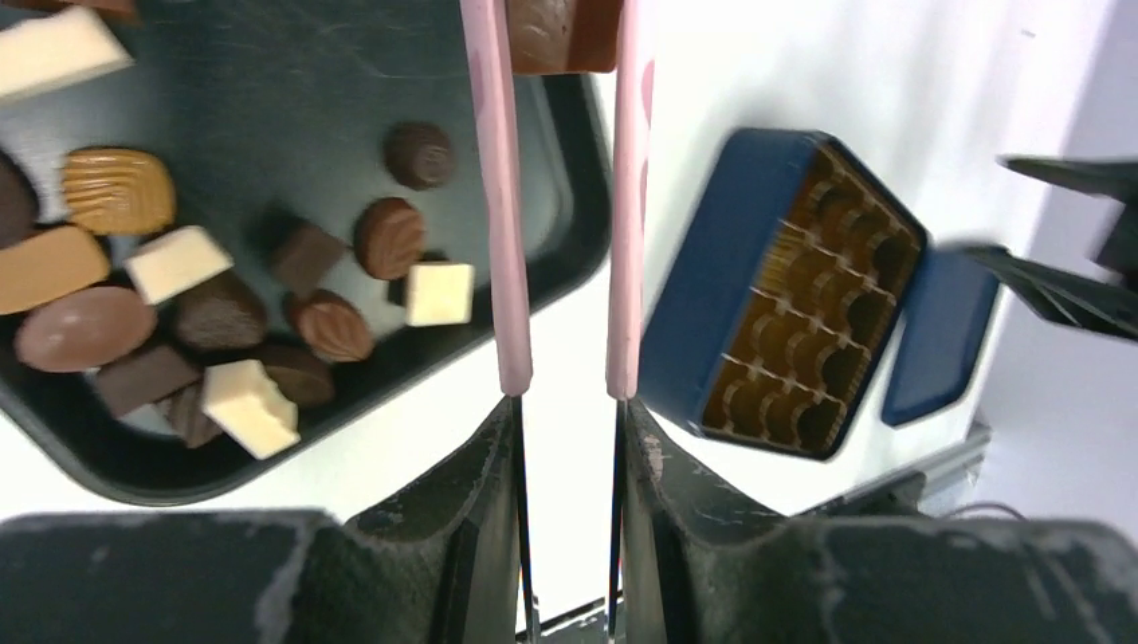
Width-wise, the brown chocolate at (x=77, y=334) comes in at 0.024 m.
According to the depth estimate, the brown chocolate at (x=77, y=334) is 0.184 m from the camera.
